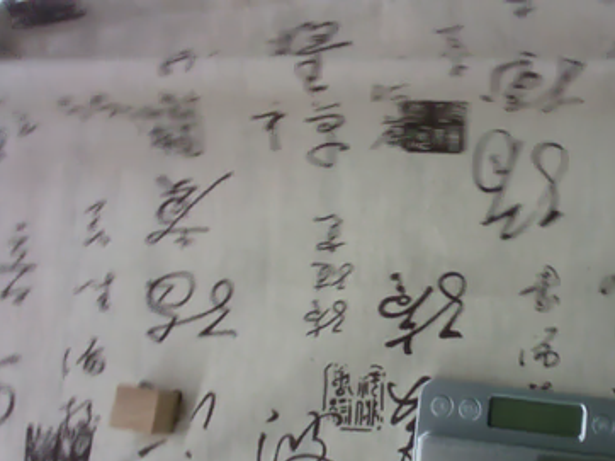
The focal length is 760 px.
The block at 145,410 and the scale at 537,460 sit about 17.1 centimetres from each other.
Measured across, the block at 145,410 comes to 1.9 centimetres.
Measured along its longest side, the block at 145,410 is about 2.8 centimetres.
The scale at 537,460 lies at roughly 33.4 centimetres from the camera.
